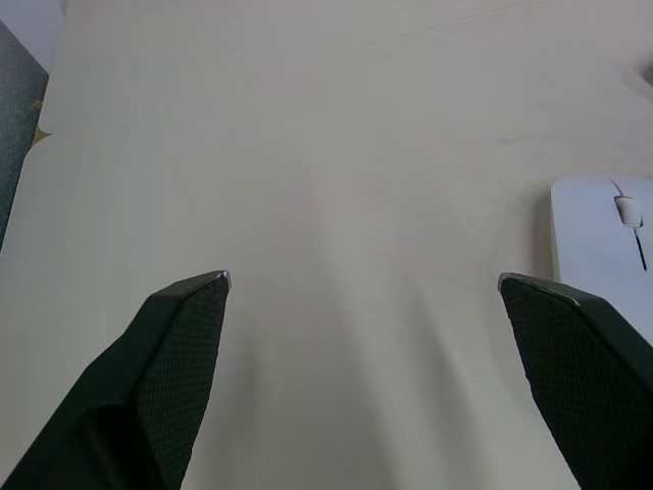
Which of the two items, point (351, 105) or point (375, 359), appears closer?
point (375, 359)

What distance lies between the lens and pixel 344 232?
0.656 ft

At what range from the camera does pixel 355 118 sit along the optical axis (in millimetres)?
247

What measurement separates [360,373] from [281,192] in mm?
109

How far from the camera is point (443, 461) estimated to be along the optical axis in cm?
13.8

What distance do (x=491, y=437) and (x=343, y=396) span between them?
0.055 metres

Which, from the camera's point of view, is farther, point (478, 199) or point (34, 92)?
point (34, 92)

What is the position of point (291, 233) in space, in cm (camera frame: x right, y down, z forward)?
(-1.8, -0.6, 20.6)

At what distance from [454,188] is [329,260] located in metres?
0.074

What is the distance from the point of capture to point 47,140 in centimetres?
30.4

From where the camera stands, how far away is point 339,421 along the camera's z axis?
15.1 cm

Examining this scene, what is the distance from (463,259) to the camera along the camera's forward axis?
17.9 cm

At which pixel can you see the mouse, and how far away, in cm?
[601, 234], 16.4 cm

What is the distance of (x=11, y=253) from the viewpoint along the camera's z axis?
0.243 m

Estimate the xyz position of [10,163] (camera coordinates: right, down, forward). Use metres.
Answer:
(-0.233, -0.059, 0.291)

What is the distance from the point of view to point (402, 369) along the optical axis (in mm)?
158

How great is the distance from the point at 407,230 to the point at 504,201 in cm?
4.9

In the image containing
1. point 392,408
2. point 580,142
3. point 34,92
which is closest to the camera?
point 392,408
